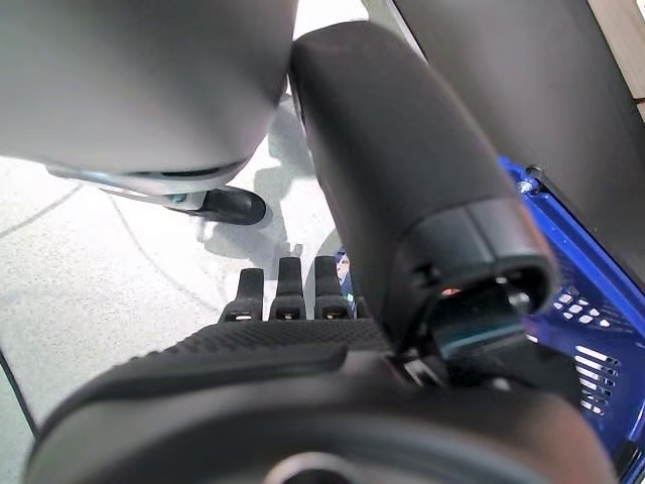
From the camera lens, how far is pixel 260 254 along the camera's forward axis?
1.927ft

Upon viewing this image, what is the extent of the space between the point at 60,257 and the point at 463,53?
756 mm

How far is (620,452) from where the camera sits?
39.5cm

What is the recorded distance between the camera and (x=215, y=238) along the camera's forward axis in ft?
1.857

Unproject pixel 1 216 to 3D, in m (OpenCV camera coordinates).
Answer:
(-0.515, -0.034, 0.481)

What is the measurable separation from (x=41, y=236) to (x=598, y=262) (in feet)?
2.587

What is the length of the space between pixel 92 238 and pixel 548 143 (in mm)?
739

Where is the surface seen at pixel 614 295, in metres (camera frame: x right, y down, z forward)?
(0.351, 0.070, 0.365)

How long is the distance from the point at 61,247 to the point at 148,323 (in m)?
0.188

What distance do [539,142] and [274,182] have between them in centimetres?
44.0

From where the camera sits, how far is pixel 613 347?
43.9 centimetres

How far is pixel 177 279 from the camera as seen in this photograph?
1.811 feet

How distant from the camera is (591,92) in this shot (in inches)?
14.32

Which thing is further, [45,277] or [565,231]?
[45,277]

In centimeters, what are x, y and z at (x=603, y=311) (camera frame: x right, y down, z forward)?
(37.1, 9.7, 40.1)

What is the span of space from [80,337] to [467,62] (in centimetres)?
80.5

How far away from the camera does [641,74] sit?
311 mm

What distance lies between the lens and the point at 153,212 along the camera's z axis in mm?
540

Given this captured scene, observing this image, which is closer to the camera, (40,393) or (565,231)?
(565,231)

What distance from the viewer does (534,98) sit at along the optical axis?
1.429 feet
